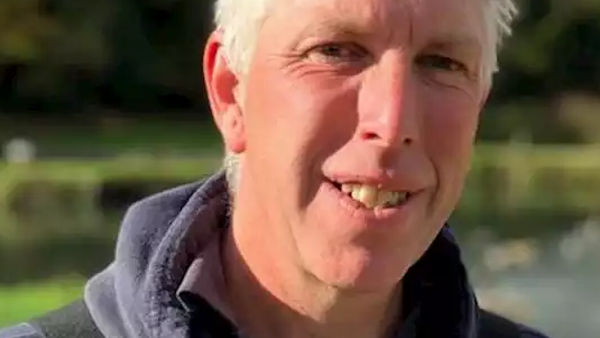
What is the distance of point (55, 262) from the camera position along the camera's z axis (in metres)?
15.2

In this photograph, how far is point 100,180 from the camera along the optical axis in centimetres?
2137

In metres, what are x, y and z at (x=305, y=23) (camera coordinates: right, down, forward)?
(0.01, -0.13, 1.22)

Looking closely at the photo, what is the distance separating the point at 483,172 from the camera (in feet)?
85.8

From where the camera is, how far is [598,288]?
13686mm

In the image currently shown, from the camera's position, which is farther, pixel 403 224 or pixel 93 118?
pixel 93 118

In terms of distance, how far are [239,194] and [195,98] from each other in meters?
34.2

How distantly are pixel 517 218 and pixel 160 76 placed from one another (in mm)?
15021

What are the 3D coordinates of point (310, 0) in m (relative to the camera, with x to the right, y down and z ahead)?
(0.01, -0.15, 1.22)

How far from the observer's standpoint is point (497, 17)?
1.33 metres

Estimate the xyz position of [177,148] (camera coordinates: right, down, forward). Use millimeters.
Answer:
(-2746, -452, 30254)

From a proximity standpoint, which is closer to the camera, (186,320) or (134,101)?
(186,320)

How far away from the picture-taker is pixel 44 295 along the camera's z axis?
9.45m

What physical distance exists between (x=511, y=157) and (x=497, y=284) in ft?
46.0

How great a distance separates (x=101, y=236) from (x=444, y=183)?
16.7m

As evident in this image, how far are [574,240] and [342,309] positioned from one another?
1550 cm

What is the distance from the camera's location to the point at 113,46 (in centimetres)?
3343

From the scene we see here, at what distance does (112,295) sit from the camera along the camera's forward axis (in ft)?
4.33

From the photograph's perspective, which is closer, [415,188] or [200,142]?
[415,188]

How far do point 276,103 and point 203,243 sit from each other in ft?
0.68

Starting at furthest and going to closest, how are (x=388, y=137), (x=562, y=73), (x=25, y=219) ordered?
(x=562, y=73)
(x=25, y=219)
(x=388, y=137)

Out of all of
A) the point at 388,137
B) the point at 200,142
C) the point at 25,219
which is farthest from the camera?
the point at 200,142

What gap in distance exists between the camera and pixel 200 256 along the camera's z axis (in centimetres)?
136
